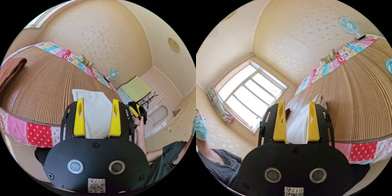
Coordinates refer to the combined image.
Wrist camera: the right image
### Compute the depth of point [285, 96] in camera coordinates.
2.75 m

### From the camera, how far is point [335, 57]?
1.08 m

### what is the distance from camera to point [264, 111] minus the distance to point [318, 56]
0.94 m

### Along the viewing direction, how far away is point [247, 74]?
2.65 m

